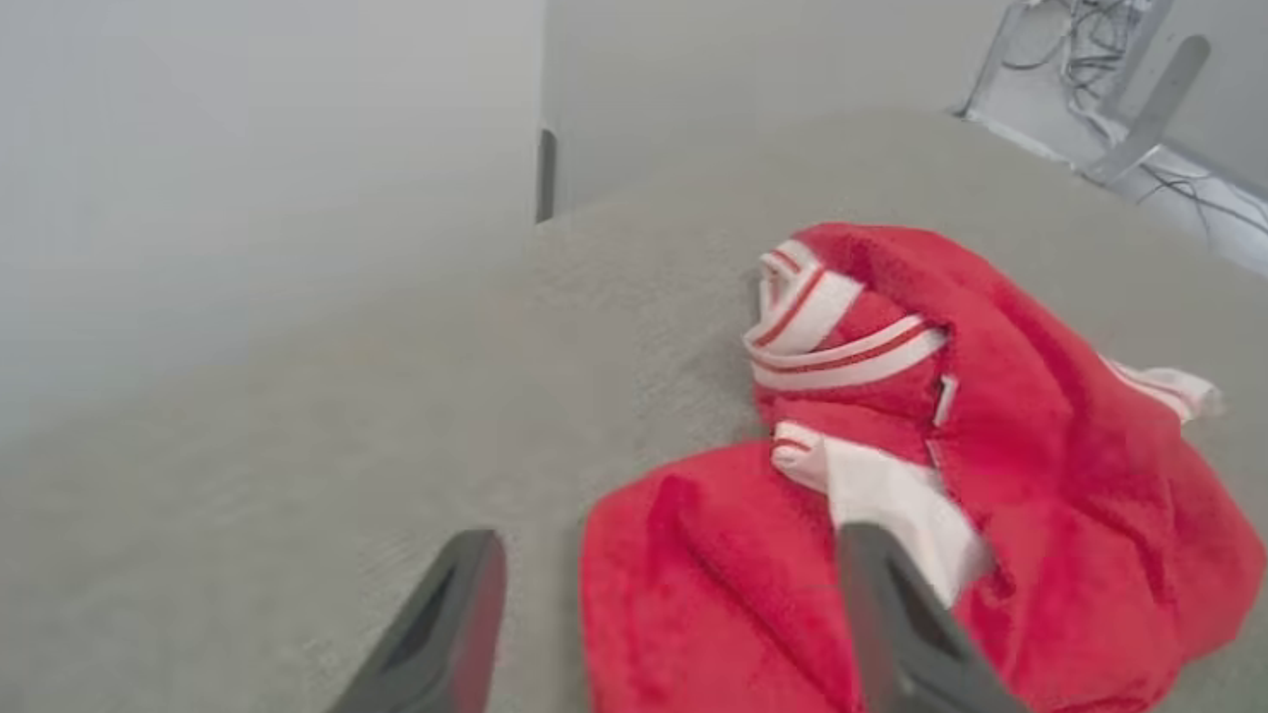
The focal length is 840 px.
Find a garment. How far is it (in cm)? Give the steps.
Position in the image: (965, 431)
Opposite edges: (583, 547), (1181, 438)
Size in the image = √((1181 - 583)² + (547 - 438)²) = 608 px
Real size ≈ 21.5 cm
Depth = focal length · real size / size in the image = 840 · 21.5 / 608 = 29.7 cm
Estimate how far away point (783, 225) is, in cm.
46.1
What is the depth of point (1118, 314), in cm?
46.3
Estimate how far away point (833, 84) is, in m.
1.04
